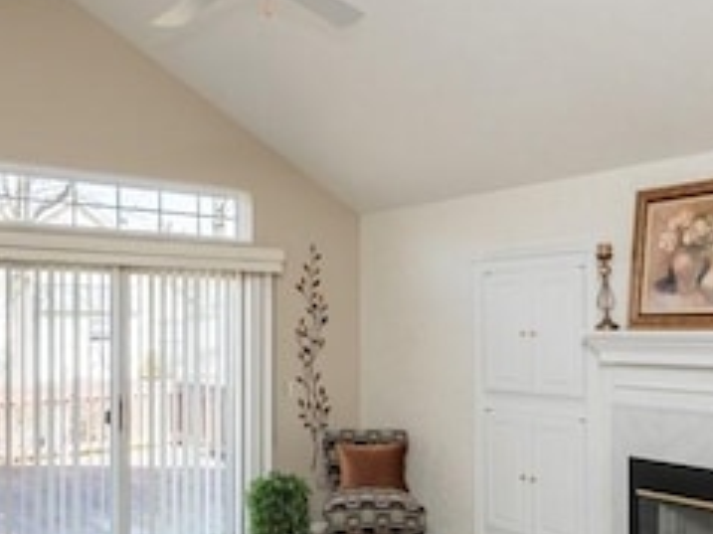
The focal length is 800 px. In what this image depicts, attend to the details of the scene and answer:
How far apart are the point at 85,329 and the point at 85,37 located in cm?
181

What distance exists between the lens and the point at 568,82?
399 cm

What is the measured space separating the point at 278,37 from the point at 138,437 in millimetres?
2591

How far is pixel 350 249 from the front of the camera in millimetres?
6220

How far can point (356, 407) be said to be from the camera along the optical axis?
615 cm

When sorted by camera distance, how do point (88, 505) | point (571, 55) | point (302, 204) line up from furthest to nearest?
point (302, 204) > point (88, 505) > point (571, 55)

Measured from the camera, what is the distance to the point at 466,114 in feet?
14.9

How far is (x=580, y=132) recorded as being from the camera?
431cm

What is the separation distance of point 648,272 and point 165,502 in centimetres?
329

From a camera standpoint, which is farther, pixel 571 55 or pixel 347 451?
pixel 347 451

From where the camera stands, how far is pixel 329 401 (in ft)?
19.6

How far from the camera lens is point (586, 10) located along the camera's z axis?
11.6 ft

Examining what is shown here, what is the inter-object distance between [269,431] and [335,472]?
0.55 meters

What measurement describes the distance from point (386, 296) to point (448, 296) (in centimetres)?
65

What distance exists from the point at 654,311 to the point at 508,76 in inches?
56.5

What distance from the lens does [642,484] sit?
4.16 metres

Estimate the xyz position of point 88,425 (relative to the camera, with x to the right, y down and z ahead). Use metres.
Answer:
(-1.66, 0.99, 4.84)

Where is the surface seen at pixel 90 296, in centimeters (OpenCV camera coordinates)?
(-164, 21, 490)

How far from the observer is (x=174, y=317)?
17.2 ft

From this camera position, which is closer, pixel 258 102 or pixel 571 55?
pixel 571 55

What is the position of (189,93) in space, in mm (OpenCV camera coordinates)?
(-1131, -1135, 5508)

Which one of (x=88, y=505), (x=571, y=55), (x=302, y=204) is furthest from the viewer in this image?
(x=302, y=204)

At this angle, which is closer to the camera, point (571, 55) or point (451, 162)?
point (571, 55)
